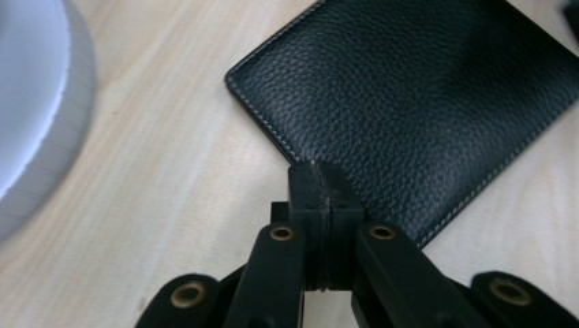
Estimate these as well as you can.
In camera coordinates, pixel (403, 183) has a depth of one hundred twelve millimetres.
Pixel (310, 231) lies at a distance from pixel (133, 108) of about one hundred one millimetres.
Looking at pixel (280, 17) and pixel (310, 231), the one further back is pixel (280, 17).
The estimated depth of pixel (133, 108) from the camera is one hundred thirty millimetres.
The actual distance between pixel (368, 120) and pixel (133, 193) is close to ninety-nine millimetres.
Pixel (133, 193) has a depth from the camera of one hundred eighteen millimetres.
